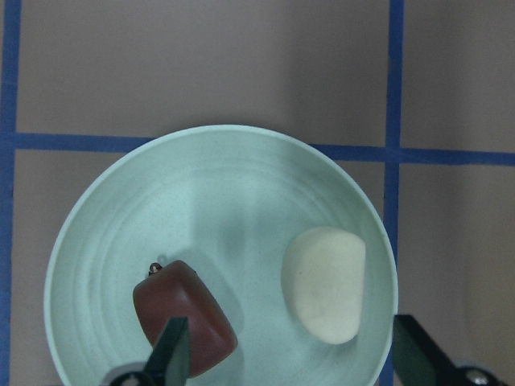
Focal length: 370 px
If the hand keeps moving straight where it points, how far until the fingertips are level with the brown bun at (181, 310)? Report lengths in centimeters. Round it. 4 centimeters
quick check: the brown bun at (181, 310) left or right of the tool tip left
